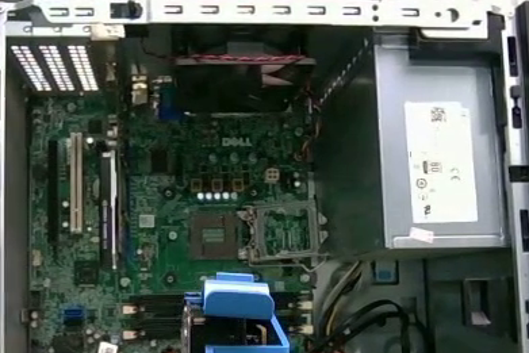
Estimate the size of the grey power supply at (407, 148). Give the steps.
Physical size ≈ 13.8 cm
Endpoints: (400, 38), (415, 252)
Size in the image = √((415 − 400)² + (252 − 38)²) = 215 px
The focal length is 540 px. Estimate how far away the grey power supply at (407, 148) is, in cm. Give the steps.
Depth = focal length × physical size ÷ size in the image = 540 × 13.8 ÷ 215 = 34.7 cm
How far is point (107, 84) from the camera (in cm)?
44.4
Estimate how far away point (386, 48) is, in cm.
34.3
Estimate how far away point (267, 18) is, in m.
0.324
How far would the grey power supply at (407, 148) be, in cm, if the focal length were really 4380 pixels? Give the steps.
Depth = focal length × physical size ÷ size in the image = 4380 × 13.8 ÷ 215 = 281.1 cm
